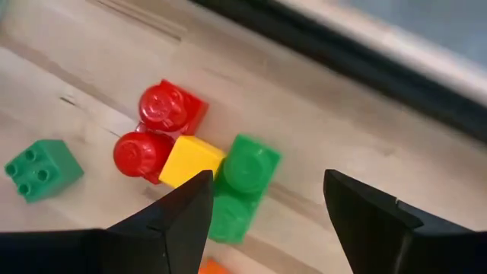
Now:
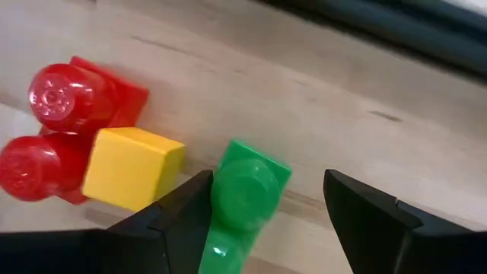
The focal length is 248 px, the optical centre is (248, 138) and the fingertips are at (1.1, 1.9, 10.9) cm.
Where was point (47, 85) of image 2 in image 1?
[154, 98]
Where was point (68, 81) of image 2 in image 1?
[167, 97]
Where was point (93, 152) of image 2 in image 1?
[172, 150]
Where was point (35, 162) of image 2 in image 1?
[139, 150]
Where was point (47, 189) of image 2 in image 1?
[141, 170]
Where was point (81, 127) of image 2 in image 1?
[168, 128]
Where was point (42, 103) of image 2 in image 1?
[149, 110]
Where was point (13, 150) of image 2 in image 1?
[127, 139]
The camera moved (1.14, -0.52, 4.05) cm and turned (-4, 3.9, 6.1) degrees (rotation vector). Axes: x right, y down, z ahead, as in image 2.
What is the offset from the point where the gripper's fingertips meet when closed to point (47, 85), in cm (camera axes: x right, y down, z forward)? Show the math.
In image 1: (154, 98)
Lens distortion: small
With the camera's turn undone = (154, 98) rotated by (4, -3.9, -6.1) degrees = (128, 90)
Shift in x = 128 - 47 = 81 px
Pixels from centre = 128 - 248 = -120 px
Depth = (focal length × move right - pixels from centre × move ahead) / shift = (248 × 1.14 - (-120) × 4.05) / 81 = (282.72 - (-486)) / 81 = 768.72 / 81 = 9.5 cm
Right of the camera = (x - centre x) × depth / focal length = (47 - 248) × 9.5 / 248 = -7.7 cm
Down from the camera = (y - centre y) × depth / focal length = (85 - 138) × 9.5 / 248 = -2.0 cm
Offset = (right, down, depth) - fingertips = (-7.7, -2.0, 9.5) - (1.1, 1.9, 10.9) = (-8.8, -3.9, -1.4) cm
Between the fingers? no
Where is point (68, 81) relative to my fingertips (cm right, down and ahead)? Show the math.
In image 1: (167, 97)
Lens distortion: small
With the camera's turn undone = (167, 97) rotated by (4, -3.9, -6.1) degrees = (142, 88)
Shift in x = 142 - 68 = 74 px
Pixels from centre = 142 - 248 = -106 px
Depth = (focal length × move right - pixels from centre × move ahead) / shift = (248 × 1.14 - (-106) × 4.05) / 74 = (282.72 - (-429.3)) / 74 = 712.02 / 74 = 9.6 cm
Right of the camera = (x - centre x) × depth / focal length = (68 - 248) × 9.6 / 248 = -7.0 cm
Down from the camera = (y - centre y) × depth / focal length = (81 - 138) × 9.6 / 248 = -2.2 cm
Offset = (right, down, depth) - fingertips = (-7.0, -2.2, 9.6) - (1.1, 1.9, 10.9) = (-8.1, -4.1, -1.3) cm
Between the fingers? no
